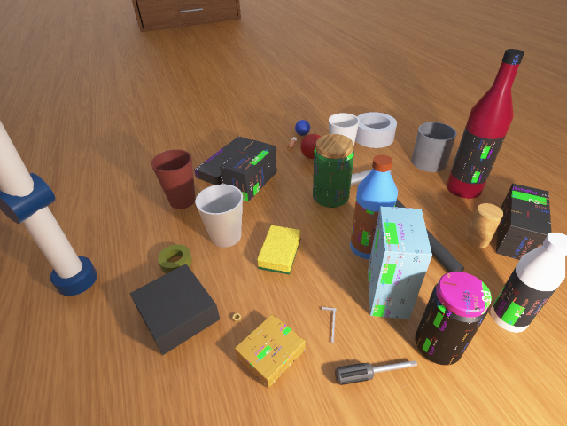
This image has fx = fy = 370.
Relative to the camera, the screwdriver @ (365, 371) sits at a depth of 51.2cm.
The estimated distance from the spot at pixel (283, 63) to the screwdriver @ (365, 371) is 125.8cm.
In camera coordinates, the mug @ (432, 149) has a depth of 85.7cm.
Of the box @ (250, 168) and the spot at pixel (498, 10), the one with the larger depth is the spot at pixel (498, 10).
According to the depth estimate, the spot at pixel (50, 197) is 55.0cm from the camera.
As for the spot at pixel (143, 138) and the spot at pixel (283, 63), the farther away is the spot at pixel (283, 63).
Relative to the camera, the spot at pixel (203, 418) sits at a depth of 49.5cm.
